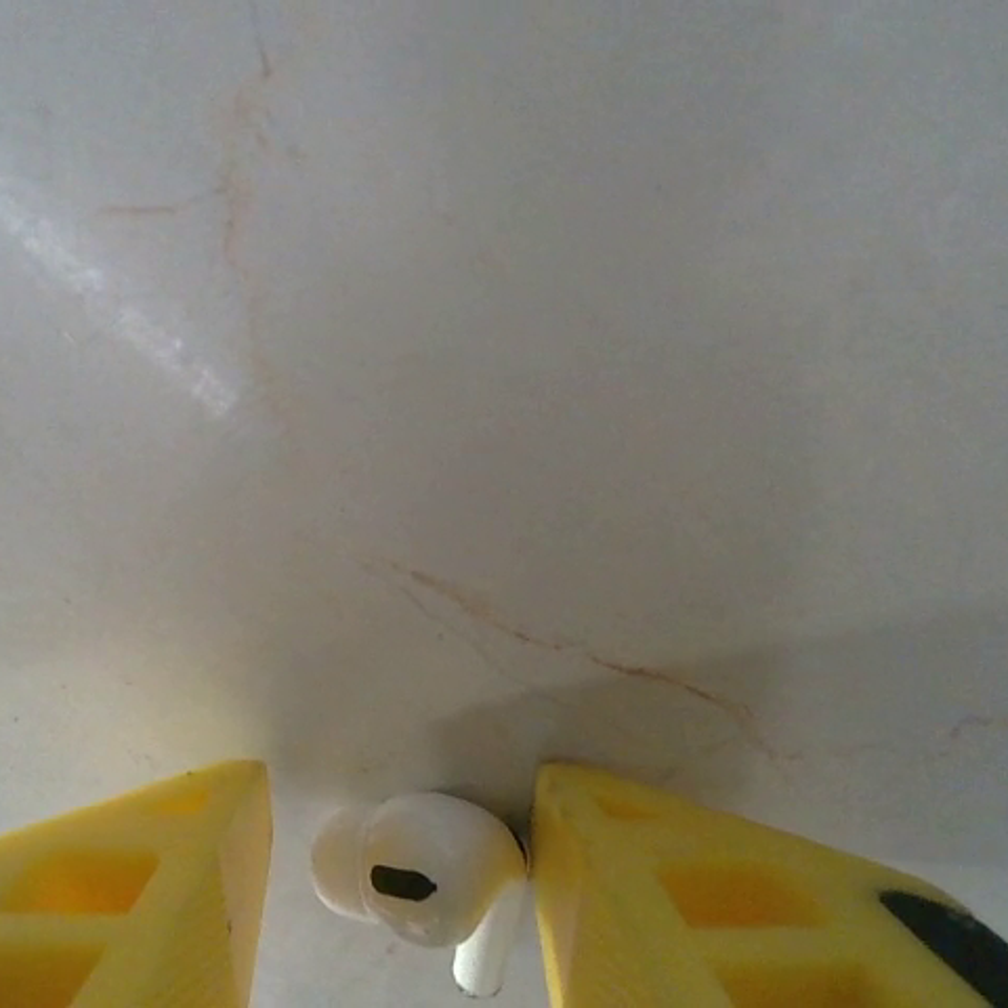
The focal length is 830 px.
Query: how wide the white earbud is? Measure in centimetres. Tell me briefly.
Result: A gripper closing on the white earbud needs an opening of about 1.5cm.
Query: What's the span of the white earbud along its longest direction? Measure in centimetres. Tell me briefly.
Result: Taking its longest dimension, the white earbud measures about 2.4cm.
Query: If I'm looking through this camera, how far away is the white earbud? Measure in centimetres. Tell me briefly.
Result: The camera is separated from the white earbud by 8.4cm.
